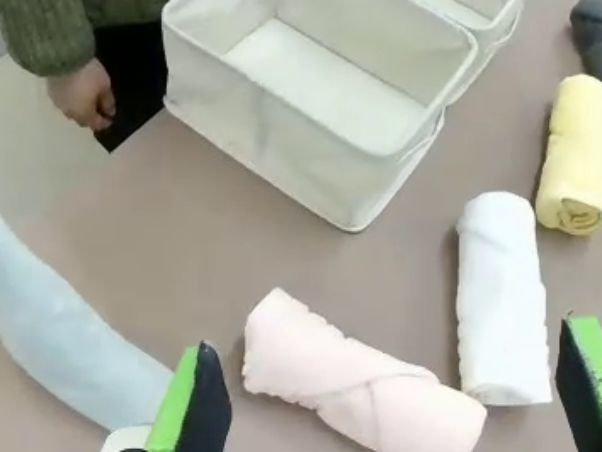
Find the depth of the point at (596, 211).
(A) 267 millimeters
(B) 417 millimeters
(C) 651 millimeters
(C)
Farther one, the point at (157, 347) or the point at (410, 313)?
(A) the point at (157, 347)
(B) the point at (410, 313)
(B)
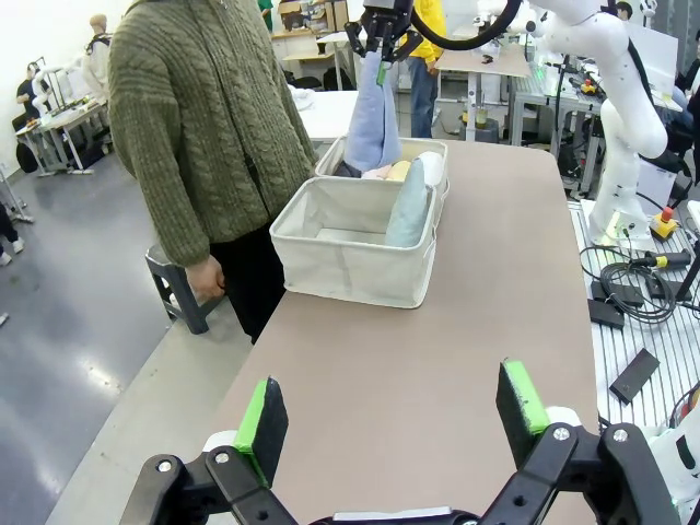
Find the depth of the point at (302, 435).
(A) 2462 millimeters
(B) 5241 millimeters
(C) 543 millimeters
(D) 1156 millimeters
(C)
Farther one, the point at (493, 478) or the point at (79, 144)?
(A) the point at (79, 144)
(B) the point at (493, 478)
(A)
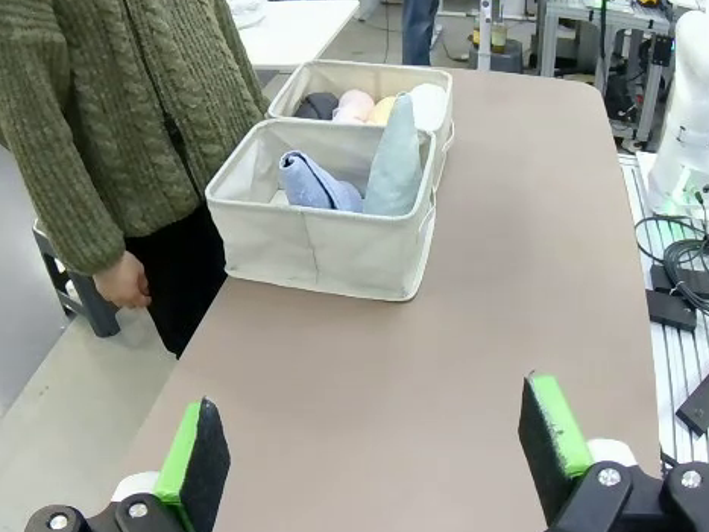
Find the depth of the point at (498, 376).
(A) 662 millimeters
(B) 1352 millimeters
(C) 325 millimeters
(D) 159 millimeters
(A)
